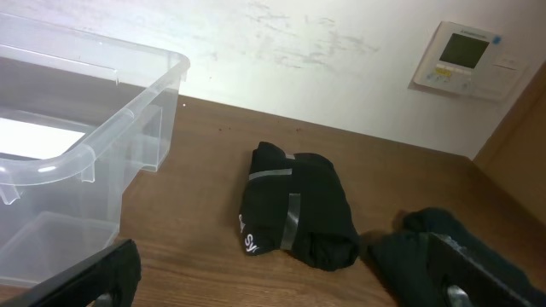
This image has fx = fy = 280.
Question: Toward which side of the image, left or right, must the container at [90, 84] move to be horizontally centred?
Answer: right

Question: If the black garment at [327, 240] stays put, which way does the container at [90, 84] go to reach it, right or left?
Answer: right

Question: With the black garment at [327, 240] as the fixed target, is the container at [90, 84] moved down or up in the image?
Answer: down

